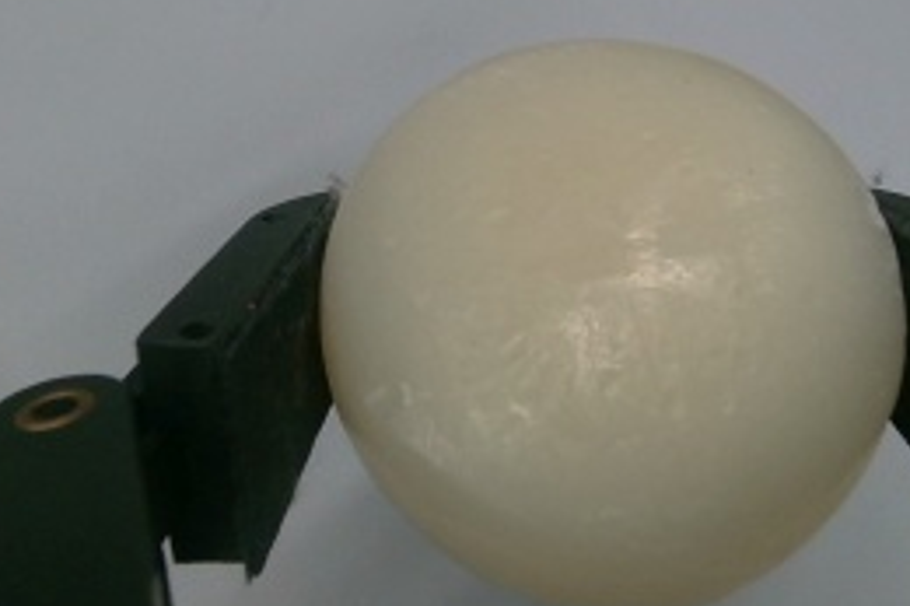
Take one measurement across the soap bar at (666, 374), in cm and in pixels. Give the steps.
Physical size ≈ 6.1 cm
Edges: (406, 114), (817, 525)
Size in the image = √((817 − 406)² + (525 − 114)²) = 581 px
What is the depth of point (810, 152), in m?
0.082
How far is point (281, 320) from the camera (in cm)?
7.6
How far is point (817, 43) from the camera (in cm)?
21.4
